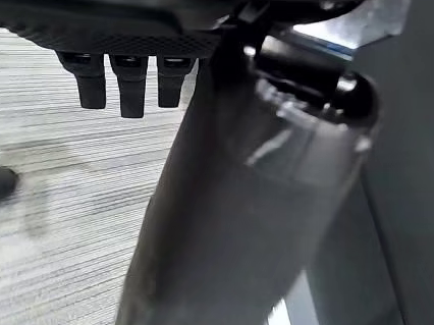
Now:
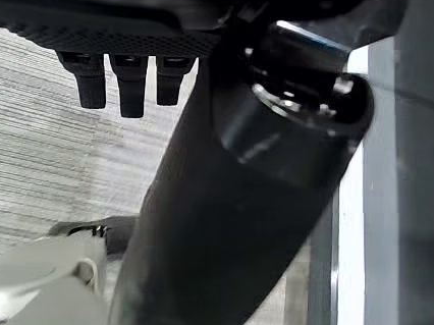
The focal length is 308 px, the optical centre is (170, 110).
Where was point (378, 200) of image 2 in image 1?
hidden
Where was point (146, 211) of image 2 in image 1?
on the gripper
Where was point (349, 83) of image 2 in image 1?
on the gripper
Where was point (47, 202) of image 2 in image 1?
out of view
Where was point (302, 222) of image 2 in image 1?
on the gripper
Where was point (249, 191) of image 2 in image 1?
on the gripper
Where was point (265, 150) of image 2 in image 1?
on the gripper
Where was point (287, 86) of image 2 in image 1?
on the gripper
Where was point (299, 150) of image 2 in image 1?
on the gripper
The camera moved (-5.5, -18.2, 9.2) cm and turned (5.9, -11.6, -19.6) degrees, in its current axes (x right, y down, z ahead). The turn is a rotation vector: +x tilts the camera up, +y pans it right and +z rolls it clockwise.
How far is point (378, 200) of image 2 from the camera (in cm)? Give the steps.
Match in image 1: hidden, so can't triangulate
Depth ≈ 54.8 cm
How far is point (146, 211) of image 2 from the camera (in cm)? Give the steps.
Match in image 1: it moves with the camera, so can't triangulate
Depth ≈ 9.5 cm
